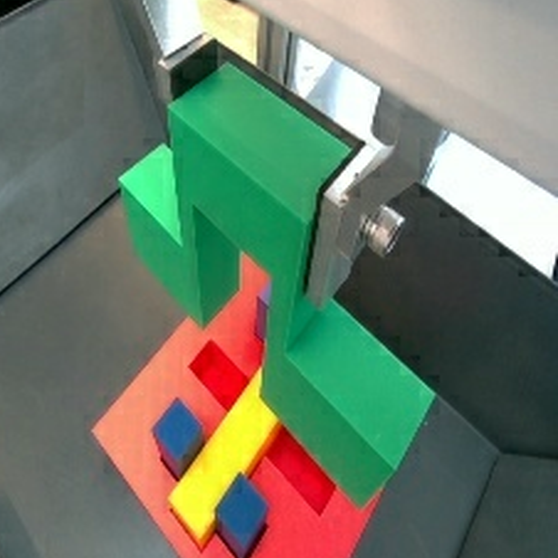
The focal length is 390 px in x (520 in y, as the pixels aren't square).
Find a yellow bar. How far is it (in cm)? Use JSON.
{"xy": [243, 438], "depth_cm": 33.6}
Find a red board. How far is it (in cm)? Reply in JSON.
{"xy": [302, 556], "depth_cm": 32.2}
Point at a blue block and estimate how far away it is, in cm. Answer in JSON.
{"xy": [240, 517], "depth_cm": 28.4}
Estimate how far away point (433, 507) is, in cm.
39.0
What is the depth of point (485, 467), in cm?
40.8
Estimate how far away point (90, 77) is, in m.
0.55
